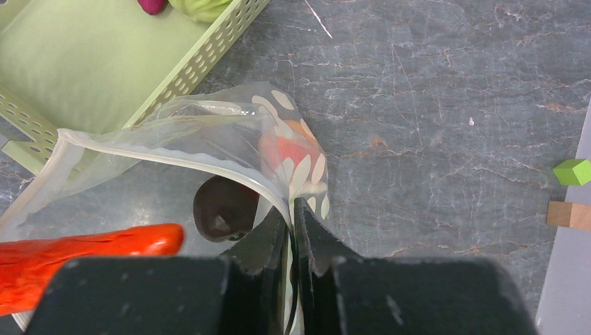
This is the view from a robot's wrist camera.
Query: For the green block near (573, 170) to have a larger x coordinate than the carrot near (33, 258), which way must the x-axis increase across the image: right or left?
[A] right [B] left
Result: [A]
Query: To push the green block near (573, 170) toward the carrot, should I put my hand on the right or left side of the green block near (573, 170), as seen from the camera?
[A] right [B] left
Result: [A]
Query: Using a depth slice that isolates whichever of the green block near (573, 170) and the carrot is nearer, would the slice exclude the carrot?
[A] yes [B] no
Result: [B]
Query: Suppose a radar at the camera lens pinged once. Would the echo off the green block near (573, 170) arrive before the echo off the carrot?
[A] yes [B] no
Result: [B]
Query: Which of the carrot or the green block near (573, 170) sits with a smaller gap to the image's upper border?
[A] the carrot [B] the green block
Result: [B]
